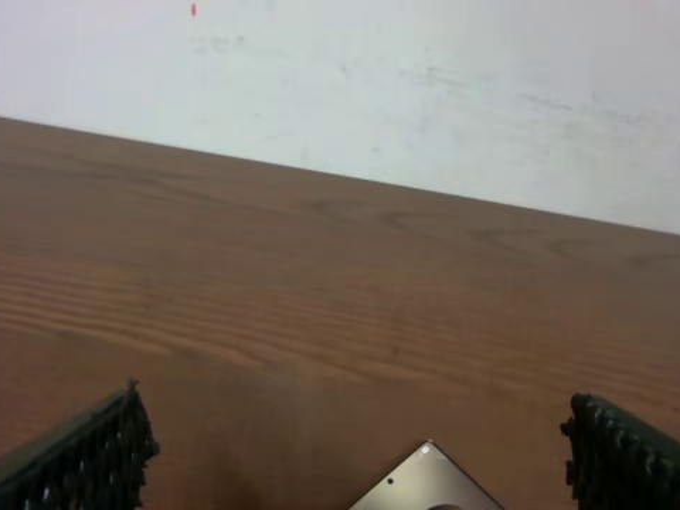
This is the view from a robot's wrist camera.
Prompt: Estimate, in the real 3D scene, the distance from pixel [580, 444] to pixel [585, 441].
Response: 0.3 cm

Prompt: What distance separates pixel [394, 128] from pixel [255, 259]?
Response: 26.1 cm

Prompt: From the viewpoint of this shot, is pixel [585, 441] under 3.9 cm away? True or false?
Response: false

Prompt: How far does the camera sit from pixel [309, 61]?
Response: 53.4 cm

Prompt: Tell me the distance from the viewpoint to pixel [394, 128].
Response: 56.8 cm

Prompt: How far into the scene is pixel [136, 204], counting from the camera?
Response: 46.7 cm

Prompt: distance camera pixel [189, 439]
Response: 26.4 cm

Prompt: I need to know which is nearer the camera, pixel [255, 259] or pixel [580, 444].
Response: pixel [580, 444]

